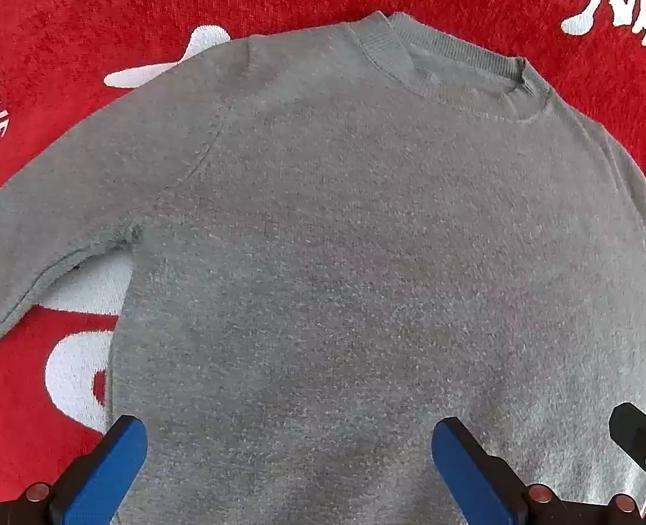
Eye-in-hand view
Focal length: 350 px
A string stretched from the point at 421,342 to the point at 141,396 would measure 15 centimetres.
A string stretched from the point at 503,176 to the point at 417,383 would measure 15 centimetres.
A string stretched from the point at 44,389 to the point at 534,407 would measure 30 centimetres.
From the lens, the point at 534,407 is about 16 centimetres away.
For the point at 421,342 versus the point at 503,176, closer to the camera is the point at 421,342.
Measured from the camera, the point at 417,383 is 17 centimetres away.
